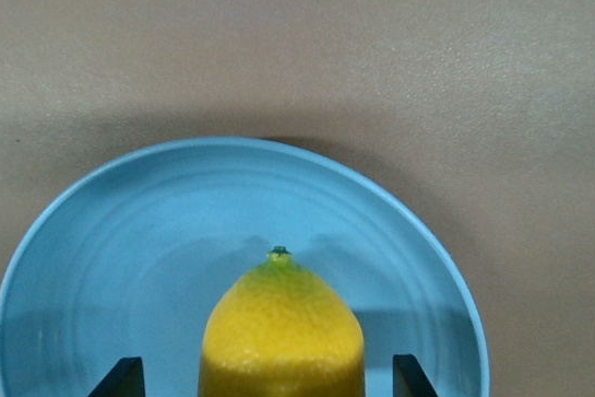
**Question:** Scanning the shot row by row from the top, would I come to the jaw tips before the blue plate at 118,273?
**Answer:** no

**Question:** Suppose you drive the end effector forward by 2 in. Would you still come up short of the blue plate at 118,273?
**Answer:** no

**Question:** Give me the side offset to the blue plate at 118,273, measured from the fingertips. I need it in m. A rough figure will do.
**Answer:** left: 0.07 m

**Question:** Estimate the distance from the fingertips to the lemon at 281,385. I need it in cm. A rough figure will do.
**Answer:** 4 cm

